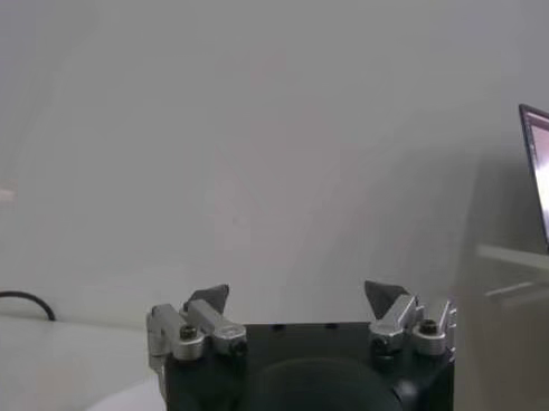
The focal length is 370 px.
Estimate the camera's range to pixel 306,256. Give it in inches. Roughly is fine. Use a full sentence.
From the viewpoint of this photo, pixel 306,256 is 24 inches away.

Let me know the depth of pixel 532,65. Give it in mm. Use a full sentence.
The camera sees pixel 532,65 at a depth of 687 millimetres.

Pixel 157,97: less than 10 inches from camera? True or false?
False.

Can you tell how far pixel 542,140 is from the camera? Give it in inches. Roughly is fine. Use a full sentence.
Measured from the camera, pixel 542,140 is 23 inches away.

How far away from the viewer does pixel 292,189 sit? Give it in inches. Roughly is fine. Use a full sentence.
Pixel 292,189 appears at a camera distance of 23 inches.

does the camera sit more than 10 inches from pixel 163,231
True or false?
True.

